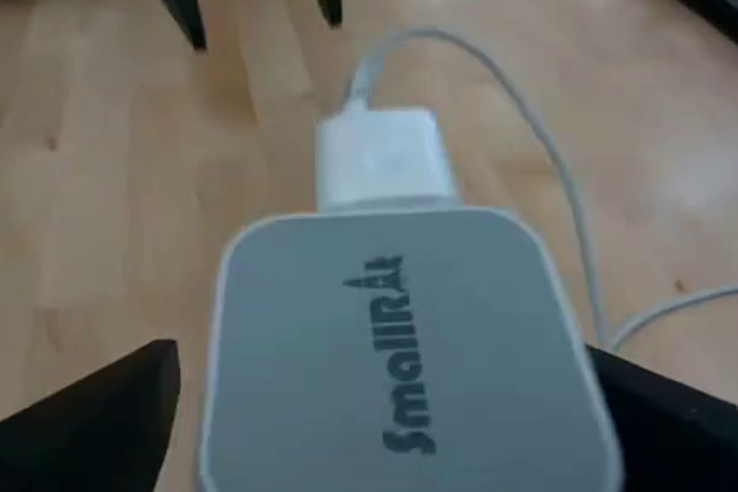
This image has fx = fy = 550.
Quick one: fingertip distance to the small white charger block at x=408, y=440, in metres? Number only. 0.039
